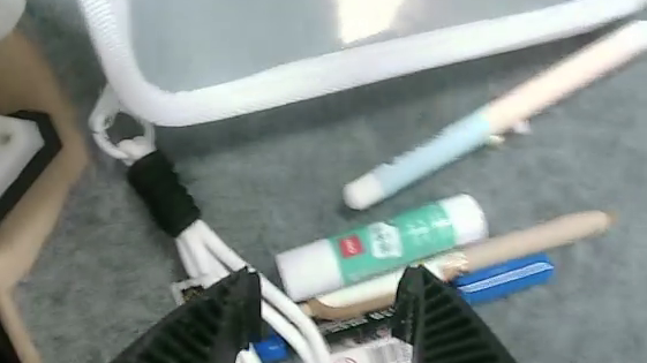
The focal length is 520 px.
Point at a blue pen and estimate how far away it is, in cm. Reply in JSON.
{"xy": [506, 278], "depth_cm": 21.3}
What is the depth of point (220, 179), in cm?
20.9
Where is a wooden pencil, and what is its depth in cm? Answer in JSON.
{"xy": [535, 232], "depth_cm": 21.9}
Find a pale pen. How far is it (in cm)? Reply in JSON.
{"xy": [489, 125], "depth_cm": 20.8}
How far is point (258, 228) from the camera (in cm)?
21.3
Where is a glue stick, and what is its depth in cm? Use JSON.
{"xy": [385, 248], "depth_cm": 20.5}
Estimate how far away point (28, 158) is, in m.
0.198
